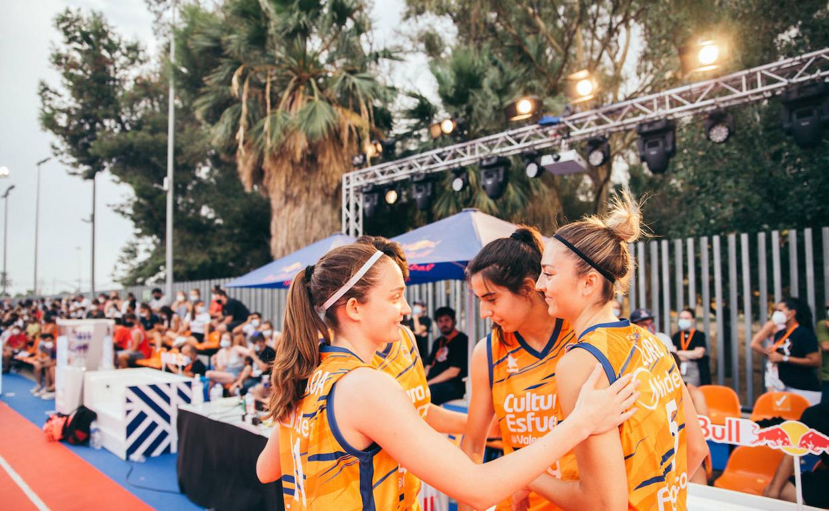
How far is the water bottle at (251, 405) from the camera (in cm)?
432.8
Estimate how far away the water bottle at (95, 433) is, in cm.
641.8
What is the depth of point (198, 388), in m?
5.652
